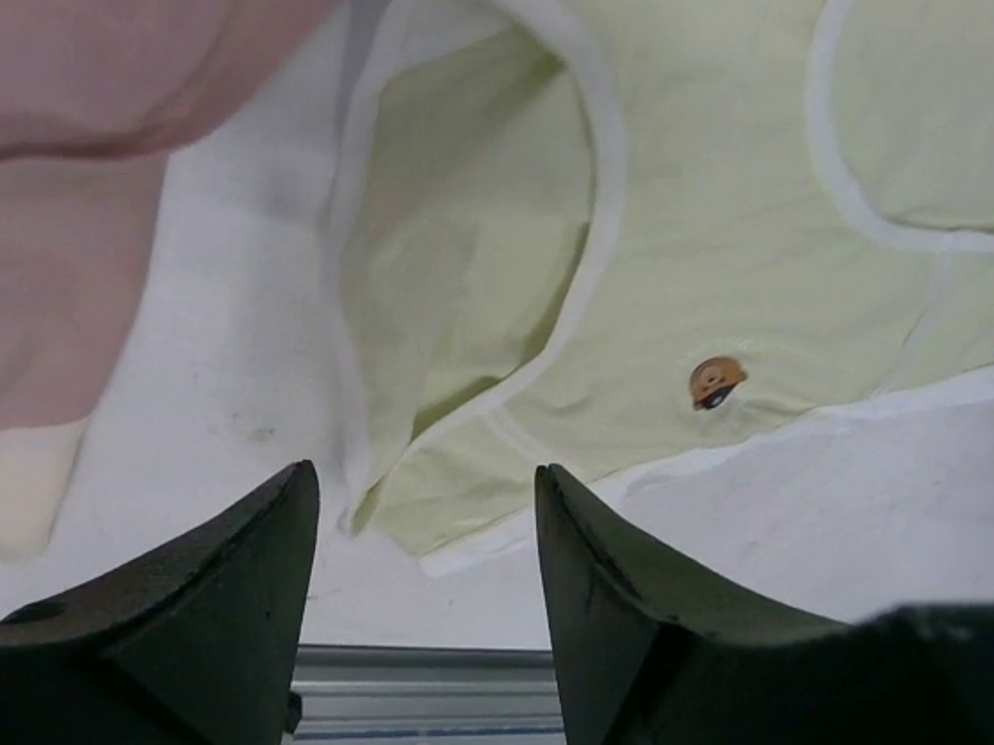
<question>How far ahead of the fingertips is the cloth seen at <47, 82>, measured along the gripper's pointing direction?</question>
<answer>Close to 62 millimeters.</answer>
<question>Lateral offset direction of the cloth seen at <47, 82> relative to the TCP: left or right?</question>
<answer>My answer: left.</answer>
